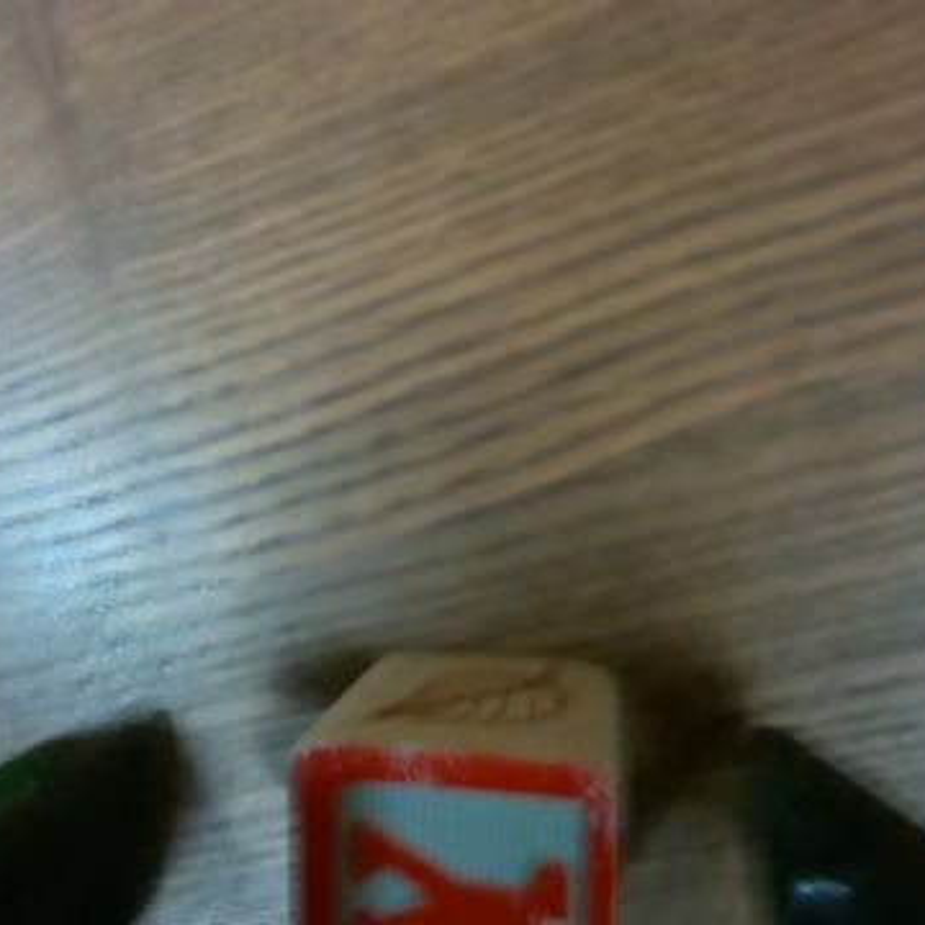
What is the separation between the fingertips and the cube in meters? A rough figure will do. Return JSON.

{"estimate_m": 0.02}

